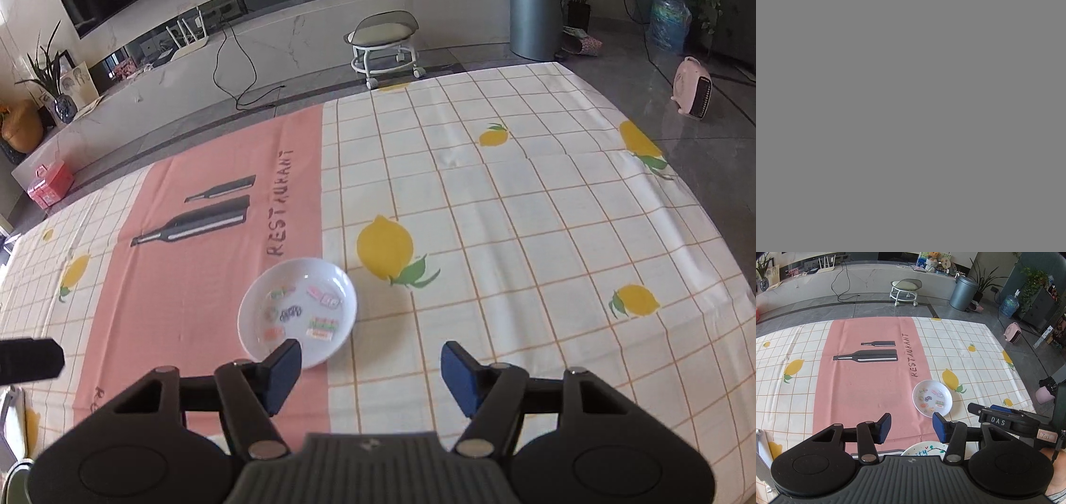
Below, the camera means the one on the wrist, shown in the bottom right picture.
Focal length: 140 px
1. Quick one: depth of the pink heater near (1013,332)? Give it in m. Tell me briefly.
Roughly 1.344 m.
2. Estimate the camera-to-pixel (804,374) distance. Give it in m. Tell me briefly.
About 0.307 m from the camera.
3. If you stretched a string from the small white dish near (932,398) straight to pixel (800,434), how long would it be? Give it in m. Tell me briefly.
Straight line: 0.327 m.
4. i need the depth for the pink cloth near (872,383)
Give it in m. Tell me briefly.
Roughly 0.338 m from the viewpoint.
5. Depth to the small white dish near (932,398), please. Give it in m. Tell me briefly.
The small white dish near (932,398) sits about 0.349 m away.
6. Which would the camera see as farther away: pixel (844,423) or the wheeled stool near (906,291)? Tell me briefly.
The wheeled stool near (906,291) is the more distant one.
